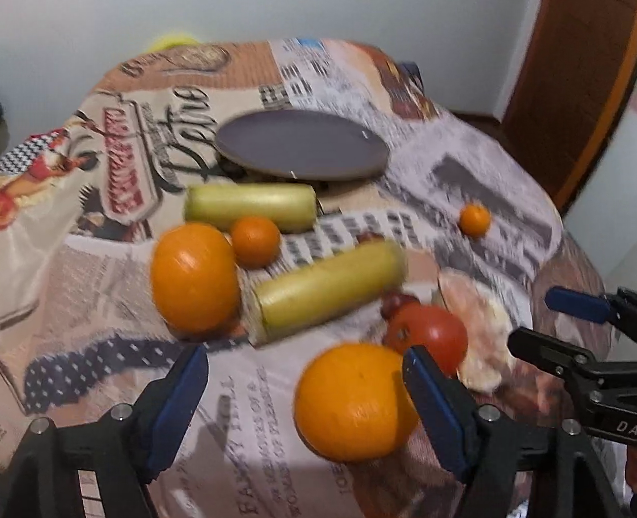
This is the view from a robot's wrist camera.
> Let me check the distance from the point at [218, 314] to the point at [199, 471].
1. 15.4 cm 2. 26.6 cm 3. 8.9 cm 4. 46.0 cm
3
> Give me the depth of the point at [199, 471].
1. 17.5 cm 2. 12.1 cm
2
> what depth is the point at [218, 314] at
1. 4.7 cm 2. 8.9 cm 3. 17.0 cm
3
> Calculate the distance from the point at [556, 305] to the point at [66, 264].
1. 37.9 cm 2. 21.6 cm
1
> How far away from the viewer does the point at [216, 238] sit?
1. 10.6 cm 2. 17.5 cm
2
